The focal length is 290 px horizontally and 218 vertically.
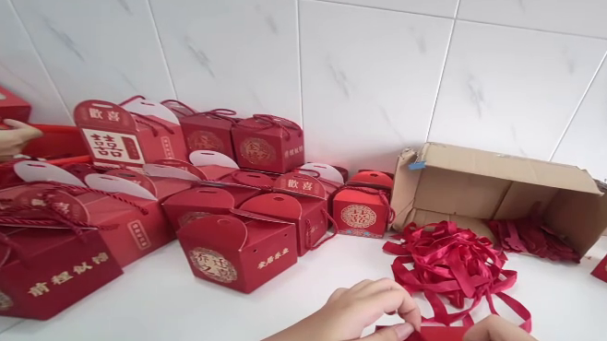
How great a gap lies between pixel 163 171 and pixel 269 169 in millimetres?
155

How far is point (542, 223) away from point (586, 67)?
1.216 ft

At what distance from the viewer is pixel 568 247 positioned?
38.3cm

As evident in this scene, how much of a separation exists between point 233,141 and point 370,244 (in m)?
0.353

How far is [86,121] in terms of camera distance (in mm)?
598

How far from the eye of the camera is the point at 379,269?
41.1cm

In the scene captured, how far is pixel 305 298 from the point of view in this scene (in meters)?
0.356

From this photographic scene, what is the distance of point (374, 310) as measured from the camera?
7.07 inches

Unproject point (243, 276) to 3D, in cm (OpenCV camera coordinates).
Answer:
(-7.0, 16.5, 36.5)

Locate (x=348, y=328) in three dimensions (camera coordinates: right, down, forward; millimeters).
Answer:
(24, 133, 170)

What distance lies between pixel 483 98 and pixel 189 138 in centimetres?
54.3

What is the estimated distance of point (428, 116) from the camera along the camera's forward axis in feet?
1.806

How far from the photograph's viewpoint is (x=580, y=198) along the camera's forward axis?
0.404 meters

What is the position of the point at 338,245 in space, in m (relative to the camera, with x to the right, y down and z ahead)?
(0.052, 0.162, 0.484)

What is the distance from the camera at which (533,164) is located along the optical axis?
16.62 inches

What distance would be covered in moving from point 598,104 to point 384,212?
1.487ft

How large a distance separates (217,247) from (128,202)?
0.534ft

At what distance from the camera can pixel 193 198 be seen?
0.491 meters
